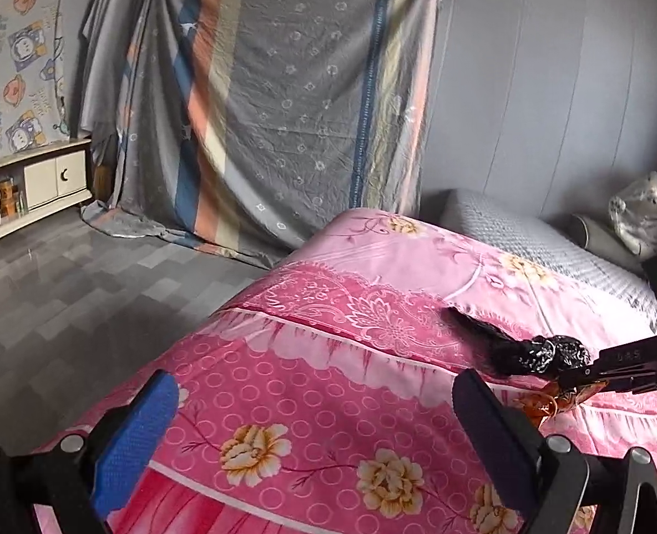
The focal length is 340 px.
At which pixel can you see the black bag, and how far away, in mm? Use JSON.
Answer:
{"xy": [529, 352], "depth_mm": 303}

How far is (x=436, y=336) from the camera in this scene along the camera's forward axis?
348 millimetres

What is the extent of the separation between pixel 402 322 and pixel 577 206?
6.518ft

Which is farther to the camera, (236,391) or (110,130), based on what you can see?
(110,130)

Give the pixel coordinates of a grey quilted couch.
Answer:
(540, 241)

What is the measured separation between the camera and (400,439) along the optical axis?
0.222m

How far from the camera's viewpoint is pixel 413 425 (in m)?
0.235

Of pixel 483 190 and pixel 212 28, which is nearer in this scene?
pixel 212 28

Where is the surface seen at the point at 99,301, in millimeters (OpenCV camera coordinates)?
(-883, 128, 1097)

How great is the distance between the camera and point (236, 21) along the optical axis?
1.270 m

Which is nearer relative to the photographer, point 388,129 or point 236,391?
point 236,391

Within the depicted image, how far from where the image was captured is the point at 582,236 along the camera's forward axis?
1.480 m

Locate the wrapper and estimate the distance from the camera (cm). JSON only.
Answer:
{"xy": [540, 405], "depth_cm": 26.2}

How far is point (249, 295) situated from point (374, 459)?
0.219 metres

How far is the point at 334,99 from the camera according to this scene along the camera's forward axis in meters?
1.334

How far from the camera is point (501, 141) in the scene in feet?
5.457

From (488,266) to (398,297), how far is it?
0.240 metres

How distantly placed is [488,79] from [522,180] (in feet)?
2.010

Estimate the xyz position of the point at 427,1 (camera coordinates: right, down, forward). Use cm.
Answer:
(42.4, -111.2, 106.6)

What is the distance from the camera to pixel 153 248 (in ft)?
5.037

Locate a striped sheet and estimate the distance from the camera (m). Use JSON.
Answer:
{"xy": [296, 97], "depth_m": 1.369}
